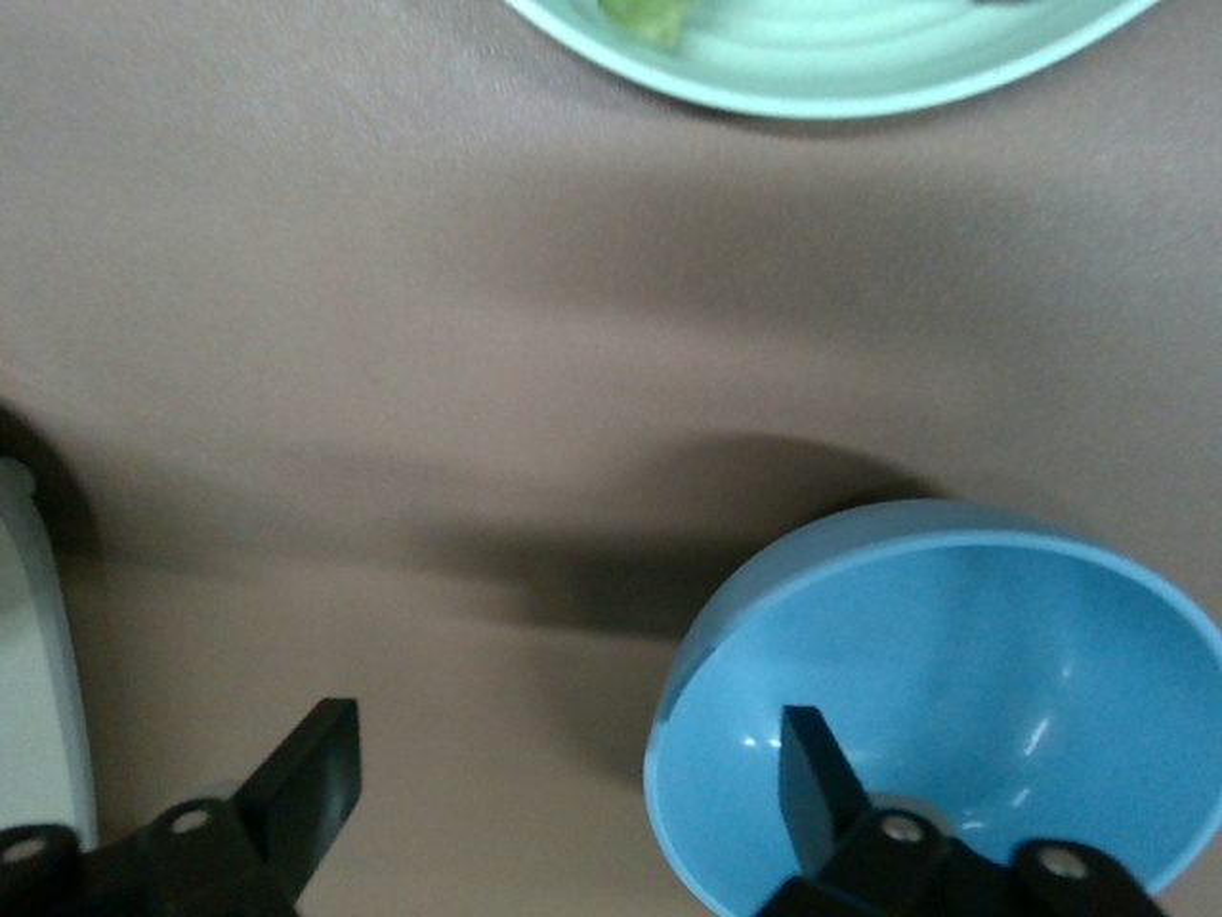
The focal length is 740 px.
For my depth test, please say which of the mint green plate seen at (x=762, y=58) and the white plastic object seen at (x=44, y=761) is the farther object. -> The white plastic object
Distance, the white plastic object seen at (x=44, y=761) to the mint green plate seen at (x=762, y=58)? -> 268 mm
